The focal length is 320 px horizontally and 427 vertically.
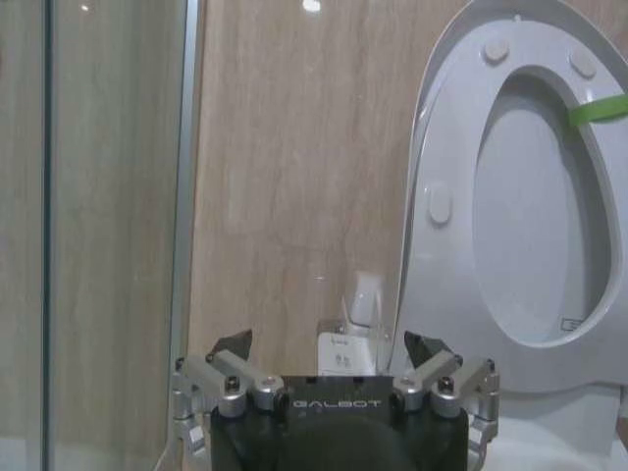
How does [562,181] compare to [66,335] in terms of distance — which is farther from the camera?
[562,181]

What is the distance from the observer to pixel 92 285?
1.600 ft

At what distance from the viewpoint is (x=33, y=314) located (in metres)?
0.38

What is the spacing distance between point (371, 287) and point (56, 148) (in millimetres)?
507

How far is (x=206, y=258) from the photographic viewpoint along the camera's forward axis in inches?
30.83

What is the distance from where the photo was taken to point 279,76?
0.74m

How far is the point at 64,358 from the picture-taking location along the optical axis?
436 millimetres

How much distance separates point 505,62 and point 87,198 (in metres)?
0.62

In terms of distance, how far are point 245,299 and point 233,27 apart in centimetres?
47.8

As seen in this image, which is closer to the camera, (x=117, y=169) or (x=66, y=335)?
(x=66, y=335)

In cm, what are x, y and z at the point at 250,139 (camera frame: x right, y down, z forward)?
(-15.6, -17.6, 75.9)

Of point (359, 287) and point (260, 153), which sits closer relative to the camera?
point (359, 287)

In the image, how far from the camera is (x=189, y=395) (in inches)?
6.22

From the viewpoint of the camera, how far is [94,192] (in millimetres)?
465

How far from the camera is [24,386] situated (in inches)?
15.02

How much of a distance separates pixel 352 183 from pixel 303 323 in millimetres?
285

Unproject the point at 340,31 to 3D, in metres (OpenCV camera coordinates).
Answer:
(0.057, -0.354, 0.726)

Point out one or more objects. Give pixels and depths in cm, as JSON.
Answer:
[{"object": "lid", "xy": [534, 226], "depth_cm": 49.7}]
